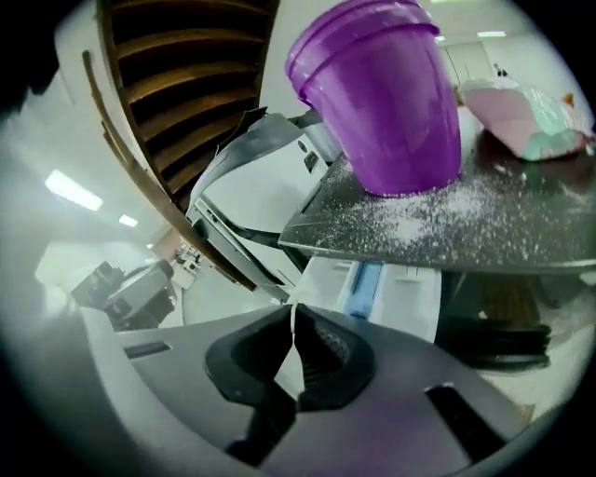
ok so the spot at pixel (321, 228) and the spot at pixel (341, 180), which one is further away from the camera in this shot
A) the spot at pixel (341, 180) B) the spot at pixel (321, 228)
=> A)
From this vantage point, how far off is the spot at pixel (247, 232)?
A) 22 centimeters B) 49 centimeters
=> B)
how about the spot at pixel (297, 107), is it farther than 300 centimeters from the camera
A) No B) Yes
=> A)
